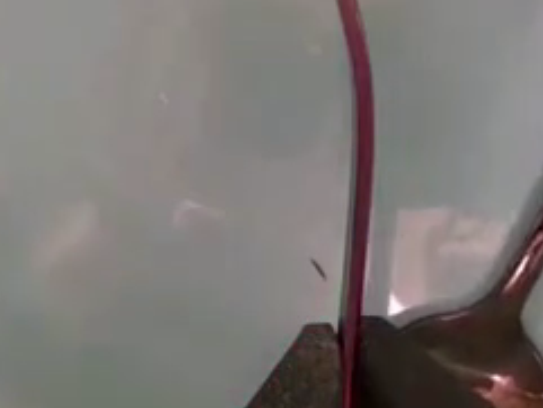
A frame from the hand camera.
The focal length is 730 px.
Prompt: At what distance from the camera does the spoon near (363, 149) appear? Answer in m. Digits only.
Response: 0.14

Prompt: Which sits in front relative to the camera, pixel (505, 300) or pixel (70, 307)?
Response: pixel (505, 300)

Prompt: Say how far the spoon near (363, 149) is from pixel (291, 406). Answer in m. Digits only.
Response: 0.07

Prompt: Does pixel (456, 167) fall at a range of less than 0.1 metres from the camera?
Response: nope

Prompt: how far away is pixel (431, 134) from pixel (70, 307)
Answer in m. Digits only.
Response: 0.09

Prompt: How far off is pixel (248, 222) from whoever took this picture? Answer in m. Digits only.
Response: 0.15

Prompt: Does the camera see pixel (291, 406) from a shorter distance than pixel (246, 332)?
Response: yep

